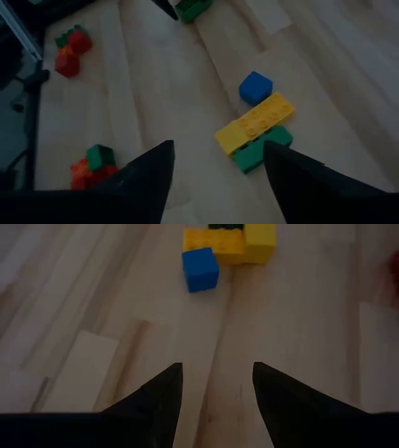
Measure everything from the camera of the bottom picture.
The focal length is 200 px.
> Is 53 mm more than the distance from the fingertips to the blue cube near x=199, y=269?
No.
